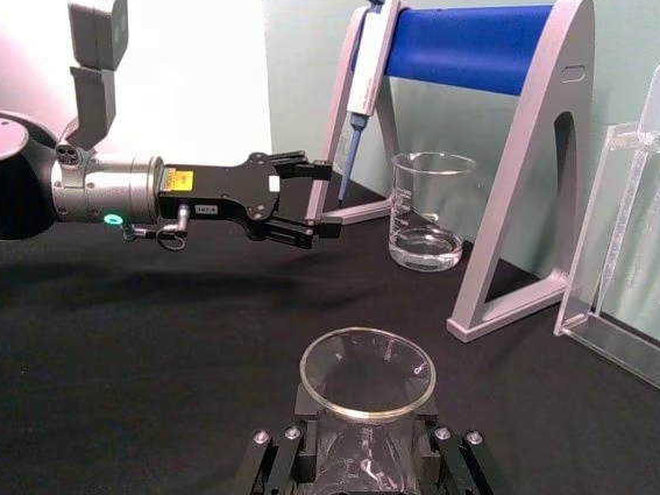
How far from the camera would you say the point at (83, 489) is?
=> approximately 27.1 centimetres
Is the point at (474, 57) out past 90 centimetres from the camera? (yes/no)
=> no
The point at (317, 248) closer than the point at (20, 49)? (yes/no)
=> yes
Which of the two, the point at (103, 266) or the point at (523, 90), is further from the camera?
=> the point at (103, 266)
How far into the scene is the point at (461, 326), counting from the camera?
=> approximately 39.9 centimetres
